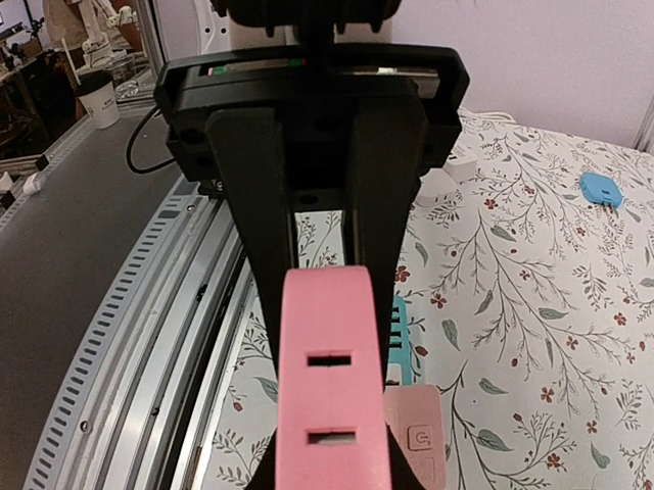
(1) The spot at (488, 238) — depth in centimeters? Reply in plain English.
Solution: The distance from the camera to the spot at (488, 238) is 35.6 centimeters.
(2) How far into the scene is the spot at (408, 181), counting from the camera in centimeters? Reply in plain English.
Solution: The spot at (408, 181) has a depth from the camera of 8.5 centimeters.
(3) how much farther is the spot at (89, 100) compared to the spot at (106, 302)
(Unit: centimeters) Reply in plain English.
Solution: The depth of the spot at (89, 100) exceeds that of the spot at (106, 302) by 23.4 centimeters.
